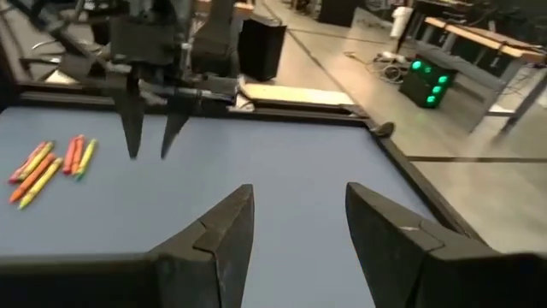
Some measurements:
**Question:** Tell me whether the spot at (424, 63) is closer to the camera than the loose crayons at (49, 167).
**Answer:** No.

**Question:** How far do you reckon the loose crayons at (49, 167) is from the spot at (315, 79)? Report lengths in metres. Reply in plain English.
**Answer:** The straight-line distance between the loose crayons at (49, 167) and the spot at (315, 79) is 2.99 metres.

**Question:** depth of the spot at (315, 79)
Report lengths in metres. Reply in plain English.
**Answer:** From where the picture was taken, the spot at (315, 79) is about 3.15 metres away.

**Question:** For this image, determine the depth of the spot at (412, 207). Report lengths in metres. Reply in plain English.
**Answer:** The spot at (412, 207) is at a depth of 0.48 metres.

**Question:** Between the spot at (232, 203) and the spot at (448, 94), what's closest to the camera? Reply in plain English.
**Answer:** Out of the spot at (232, 203) and the spot at (448, 94), closest to the camera is the spot at (232, 203).

